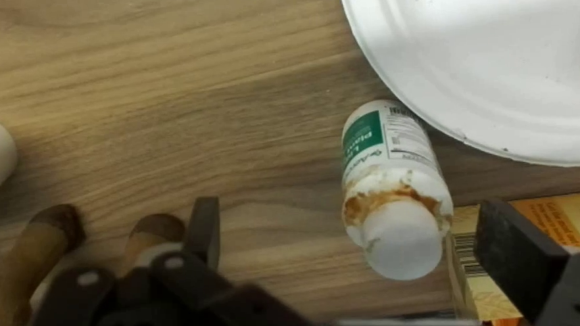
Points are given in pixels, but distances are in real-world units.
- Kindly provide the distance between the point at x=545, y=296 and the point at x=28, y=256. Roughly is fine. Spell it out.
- ten inches
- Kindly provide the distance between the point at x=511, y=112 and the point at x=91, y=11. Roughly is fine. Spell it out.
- eight inches
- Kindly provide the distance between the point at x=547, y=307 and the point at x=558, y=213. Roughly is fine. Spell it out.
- seven inches
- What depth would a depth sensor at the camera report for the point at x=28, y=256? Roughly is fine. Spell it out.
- ten inches
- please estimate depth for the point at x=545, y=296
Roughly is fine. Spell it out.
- five inches
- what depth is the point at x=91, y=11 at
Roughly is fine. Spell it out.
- nine inches
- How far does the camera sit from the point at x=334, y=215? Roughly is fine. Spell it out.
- eleven inches
